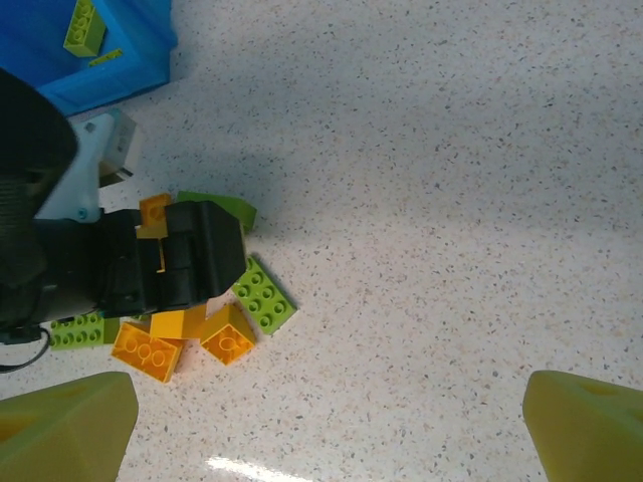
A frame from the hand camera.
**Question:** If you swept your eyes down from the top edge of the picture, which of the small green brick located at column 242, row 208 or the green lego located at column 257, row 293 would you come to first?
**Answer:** the small green brick

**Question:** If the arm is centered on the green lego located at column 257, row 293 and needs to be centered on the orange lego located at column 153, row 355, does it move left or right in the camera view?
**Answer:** left

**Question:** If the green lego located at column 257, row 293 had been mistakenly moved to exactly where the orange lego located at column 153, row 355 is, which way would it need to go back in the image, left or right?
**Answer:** right

